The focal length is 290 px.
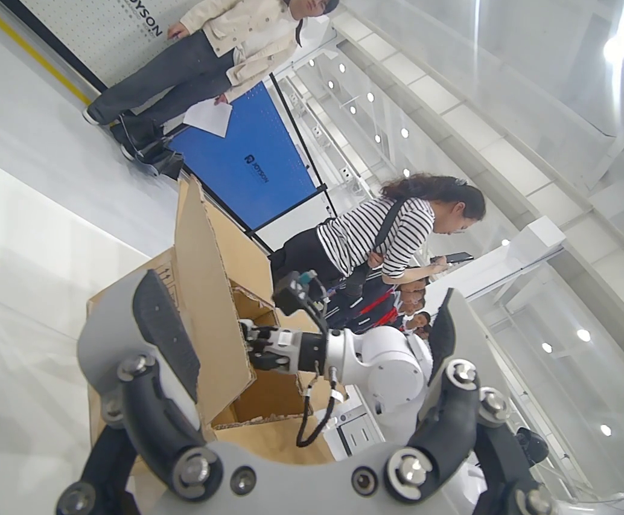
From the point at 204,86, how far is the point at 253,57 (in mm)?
374

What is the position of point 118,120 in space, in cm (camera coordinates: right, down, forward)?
(-129.5, -92.0, 189.3)

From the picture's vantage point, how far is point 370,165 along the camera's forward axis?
19.667ft

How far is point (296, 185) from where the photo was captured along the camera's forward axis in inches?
136.86

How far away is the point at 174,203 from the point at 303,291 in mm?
2339

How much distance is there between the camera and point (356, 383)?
1.228 ft

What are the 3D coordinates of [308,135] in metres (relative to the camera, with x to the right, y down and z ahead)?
(-0.069, -2.496, 6.061)

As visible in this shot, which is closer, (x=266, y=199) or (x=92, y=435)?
(x=92, y=435)

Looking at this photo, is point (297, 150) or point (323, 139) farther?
point (323, 139)

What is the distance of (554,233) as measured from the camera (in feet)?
9.809

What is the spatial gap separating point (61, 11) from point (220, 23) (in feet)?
2.969

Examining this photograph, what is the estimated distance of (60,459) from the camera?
0.849 feet

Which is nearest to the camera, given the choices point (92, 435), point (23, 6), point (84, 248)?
point (92, 435)

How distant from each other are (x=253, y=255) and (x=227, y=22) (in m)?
1.813

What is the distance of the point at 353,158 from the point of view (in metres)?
6.038

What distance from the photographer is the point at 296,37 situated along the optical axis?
1.930 metres

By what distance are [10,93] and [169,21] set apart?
1.047 meters

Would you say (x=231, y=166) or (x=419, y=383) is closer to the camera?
(x=419, y=383)

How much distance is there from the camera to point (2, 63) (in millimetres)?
1286

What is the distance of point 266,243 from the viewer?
4.100 m

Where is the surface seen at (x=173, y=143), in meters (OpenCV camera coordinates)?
(-1.181, -0.970, 2.454)

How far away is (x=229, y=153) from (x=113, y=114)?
1.054 meters

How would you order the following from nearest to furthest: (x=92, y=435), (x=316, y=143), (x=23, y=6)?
(x=92, y=435) < (x=23, y=6) < (x=316, y=143)
